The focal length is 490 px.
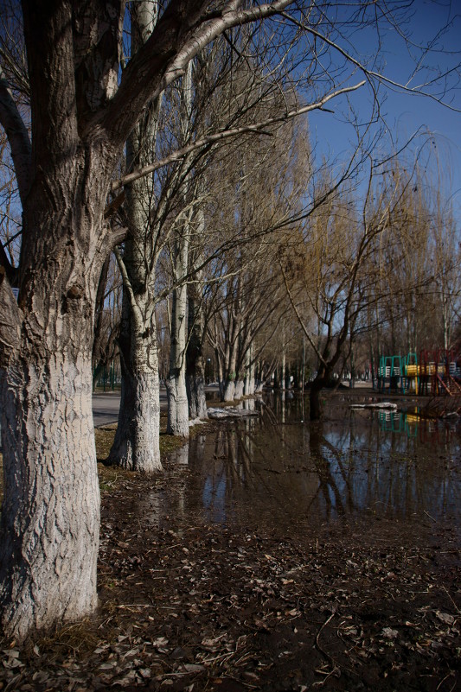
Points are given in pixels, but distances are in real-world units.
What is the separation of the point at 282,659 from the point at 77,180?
2.87 meters

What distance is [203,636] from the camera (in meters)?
2.82

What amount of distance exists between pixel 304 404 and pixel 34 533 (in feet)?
86.1

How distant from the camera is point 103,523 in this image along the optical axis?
483 cm

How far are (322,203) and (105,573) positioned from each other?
5441 mm

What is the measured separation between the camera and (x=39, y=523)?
8.98 ft

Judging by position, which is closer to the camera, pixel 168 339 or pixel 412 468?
pixel 412 468

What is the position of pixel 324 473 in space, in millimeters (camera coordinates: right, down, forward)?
(1556, 2113, 8055)

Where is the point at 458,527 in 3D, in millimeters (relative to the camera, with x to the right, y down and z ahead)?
(2382, 1894, 5090)

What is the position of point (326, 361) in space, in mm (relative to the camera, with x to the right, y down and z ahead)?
(3143, 510, 15977)

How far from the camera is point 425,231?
15.9 metres

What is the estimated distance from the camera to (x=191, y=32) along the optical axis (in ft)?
9.62

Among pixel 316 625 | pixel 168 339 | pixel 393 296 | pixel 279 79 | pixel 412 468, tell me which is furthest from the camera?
pixel 168 339

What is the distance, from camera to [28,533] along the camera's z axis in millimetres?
2730

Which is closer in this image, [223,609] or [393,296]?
[223,609]

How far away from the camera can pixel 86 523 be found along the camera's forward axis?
9.43ft

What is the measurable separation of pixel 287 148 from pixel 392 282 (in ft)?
16.4

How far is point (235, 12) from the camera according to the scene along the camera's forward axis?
3.40 m

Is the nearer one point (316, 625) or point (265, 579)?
point (316, 625)

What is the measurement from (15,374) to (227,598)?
203cm

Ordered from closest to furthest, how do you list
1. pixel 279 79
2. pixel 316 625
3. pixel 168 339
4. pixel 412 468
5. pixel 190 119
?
pixel 316 625, pixel 279 79, pixel 190 119, pixel 412 468, pixel 168 339

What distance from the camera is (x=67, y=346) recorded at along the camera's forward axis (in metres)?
2.83

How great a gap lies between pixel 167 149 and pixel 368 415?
14.6 meters
